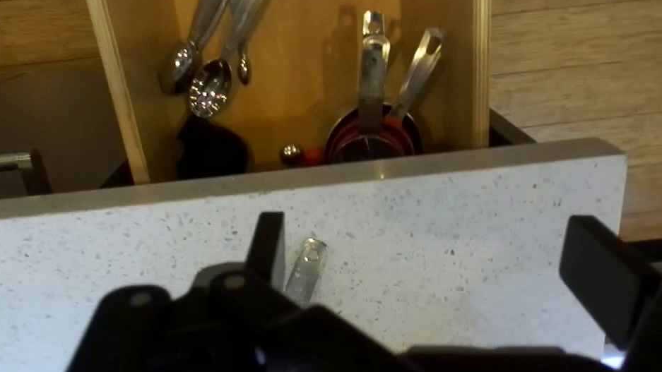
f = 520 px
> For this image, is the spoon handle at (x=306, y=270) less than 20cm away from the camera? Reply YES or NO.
NO
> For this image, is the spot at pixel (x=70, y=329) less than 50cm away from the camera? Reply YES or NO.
YES
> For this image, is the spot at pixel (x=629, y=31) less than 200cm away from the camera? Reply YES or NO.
YES
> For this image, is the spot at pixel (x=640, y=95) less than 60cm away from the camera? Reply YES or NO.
NO
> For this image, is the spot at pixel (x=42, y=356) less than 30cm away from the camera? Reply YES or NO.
NO
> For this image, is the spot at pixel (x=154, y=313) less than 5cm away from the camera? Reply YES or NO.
NO
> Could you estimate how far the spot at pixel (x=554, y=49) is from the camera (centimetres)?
122.9
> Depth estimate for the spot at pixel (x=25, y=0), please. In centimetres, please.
115.1
